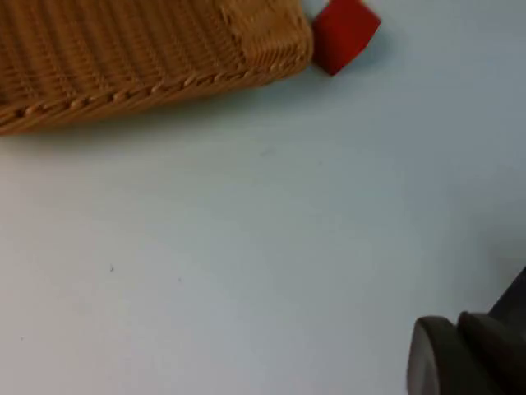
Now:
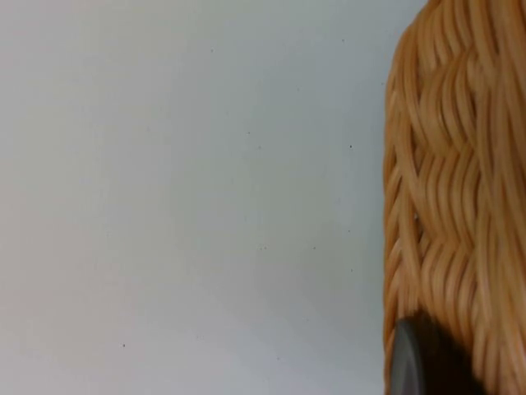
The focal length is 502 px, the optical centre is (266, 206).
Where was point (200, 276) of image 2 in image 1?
out of view
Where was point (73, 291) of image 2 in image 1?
out of view
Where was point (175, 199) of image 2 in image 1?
out of view
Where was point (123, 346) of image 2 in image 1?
out of view
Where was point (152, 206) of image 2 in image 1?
out of view
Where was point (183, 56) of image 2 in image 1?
out of view
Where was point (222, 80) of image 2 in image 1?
out of view
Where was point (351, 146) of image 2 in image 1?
out of view
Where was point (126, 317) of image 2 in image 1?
out of view
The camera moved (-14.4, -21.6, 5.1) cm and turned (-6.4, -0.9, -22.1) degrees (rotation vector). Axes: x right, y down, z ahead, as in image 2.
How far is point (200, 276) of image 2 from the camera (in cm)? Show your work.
Same point in image 1: out of view, so can't triangulate
Estimated depth ~ 25.8 cm
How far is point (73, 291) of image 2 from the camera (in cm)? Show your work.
Same point in image 1: out of view, so can't triangulate
Estimated depth ~ 22.9 cm
